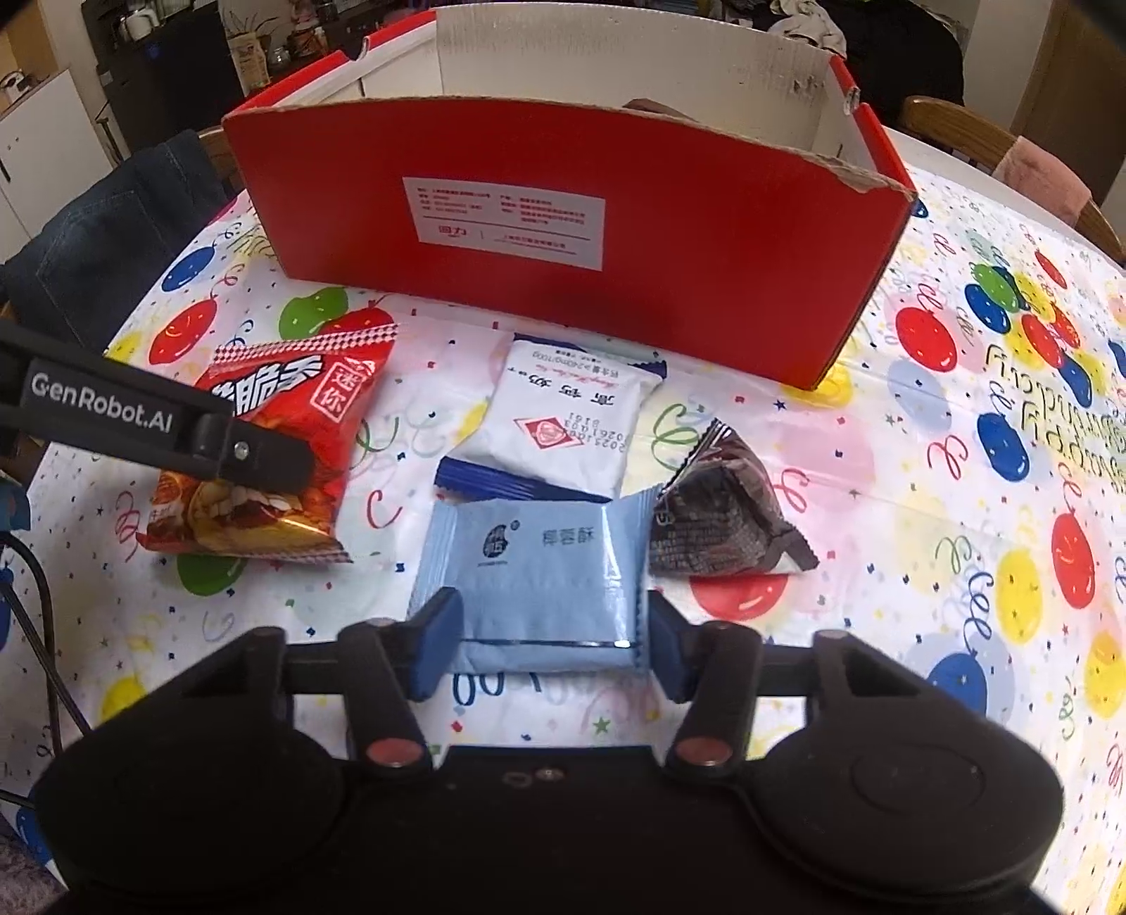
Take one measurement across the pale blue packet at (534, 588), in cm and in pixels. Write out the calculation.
Real span ~ 4.8 cm
Edges: (532, 500), (536, 671)
Span in the image = sqrt((536 - 532)**2 + (671 - 500)**2) = 171 px
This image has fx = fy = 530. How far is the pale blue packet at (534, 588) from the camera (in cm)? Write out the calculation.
Depth = focal length * real span / span in the image = 530 * 4.8 / 171 = 14.9 cm
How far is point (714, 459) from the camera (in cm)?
16.0
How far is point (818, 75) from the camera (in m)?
0.22
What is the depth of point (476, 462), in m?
0.18
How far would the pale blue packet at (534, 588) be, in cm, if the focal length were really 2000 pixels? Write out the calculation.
Depth = focal length * real span / span in the image = 2000 * 4.8 / 171 = 56.1 cm
